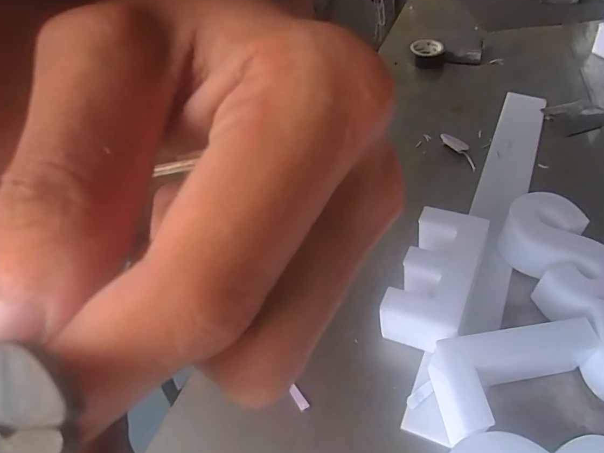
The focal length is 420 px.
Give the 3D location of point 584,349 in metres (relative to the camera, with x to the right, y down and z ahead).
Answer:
(0.195, 0.085, 0.262)

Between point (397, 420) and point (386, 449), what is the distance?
2.0 centimetres

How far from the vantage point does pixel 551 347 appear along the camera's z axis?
0.27 meters

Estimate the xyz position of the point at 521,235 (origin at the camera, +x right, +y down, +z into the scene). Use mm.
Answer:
(182, 8, 320)

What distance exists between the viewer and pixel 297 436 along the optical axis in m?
0.28

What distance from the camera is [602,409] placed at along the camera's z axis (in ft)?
0.86

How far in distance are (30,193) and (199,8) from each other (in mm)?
45

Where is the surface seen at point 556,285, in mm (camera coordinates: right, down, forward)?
(195, 45, 292)

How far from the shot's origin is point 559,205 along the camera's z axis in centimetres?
33.7

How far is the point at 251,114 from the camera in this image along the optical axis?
0.07 meters

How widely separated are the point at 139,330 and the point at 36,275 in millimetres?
19

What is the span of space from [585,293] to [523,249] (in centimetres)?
5.7

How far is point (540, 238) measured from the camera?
12.44 inches

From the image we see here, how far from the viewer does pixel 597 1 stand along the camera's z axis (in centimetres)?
72.7

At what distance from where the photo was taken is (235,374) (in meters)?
0.07

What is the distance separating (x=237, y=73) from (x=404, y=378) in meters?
0.27

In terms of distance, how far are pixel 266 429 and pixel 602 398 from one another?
0.23 m

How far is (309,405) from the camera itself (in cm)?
29.3
